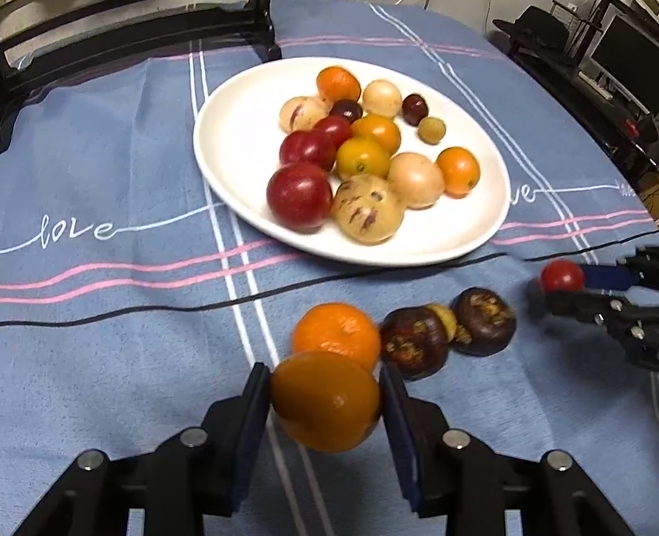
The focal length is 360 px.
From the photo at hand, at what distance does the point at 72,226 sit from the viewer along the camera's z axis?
0.21 meters

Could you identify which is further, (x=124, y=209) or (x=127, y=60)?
(x=127, y=60)

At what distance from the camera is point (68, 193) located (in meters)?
0.22

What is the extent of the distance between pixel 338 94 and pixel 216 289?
0.664 feet

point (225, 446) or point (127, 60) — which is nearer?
point (225, 446)

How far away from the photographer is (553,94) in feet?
2.89

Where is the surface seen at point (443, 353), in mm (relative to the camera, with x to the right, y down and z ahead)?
(60, 45, 175)

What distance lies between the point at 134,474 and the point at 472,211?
0.27 metres

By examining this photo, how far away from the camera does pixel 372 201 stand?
8.32 inches

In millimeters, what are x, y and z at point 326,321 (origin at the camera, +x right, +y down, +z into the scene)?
(-1, 26, 171)

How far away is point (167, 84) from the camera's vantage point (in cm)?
31.7

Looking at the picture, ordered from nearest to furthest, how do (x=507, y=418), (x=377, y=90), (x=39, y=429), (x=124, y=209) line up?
(x=39, y=429), (x=507, y=418), (x=124, y=209), (x=377, y=90)

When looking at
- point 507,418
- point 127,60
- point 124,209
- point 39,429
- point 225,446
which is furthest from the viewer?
point 127,60

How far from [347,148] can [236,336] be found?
0.471ft

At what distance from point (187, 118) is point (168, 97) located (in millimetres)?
52

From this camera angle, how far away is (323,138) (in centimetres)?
23.1

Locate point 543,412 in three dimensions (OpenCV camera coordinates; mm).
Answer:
(144, 95, 190)

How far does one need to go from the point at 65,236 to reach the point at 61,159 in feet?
0.33

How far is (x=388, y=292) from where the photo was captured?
0.731ft

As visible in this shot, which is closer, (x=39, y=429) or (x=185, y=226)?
(x=39, y=429)

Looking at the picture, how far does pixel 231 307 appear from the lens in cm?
20.2

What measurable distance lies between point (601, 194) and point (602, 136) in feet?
2.36

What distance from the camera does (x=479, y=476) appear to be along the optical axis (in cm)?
6.1
